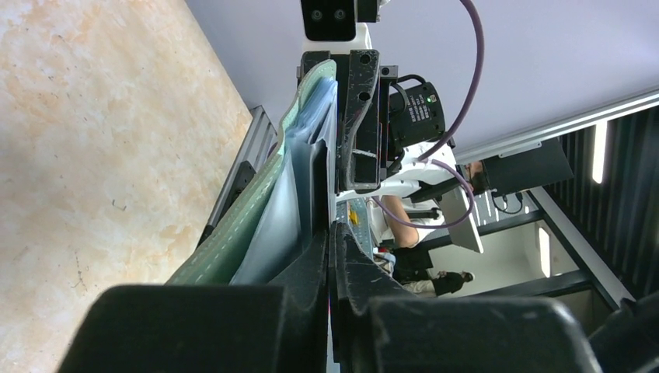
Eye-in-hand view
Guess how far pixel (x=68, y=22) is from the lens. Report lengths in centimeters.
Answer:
33.0 centimetres
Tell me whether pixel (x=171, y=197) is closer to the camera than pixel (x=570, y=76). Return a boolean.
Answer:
True
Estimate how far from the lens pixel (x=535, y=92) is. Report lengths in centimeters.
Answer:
73.8 centimetres
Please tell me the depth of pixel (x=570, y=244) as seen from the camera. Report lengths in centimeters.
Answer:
399.2 centimetres
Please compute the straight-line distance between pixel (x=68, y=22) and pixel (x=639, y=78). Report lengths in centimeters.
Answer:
100.6 centimetres
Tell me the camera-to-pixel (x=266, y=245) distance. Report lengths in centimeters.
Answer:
10.7 centimetres
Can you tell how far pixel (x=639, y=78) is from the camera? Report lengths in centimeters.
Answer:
71.9 centimetres
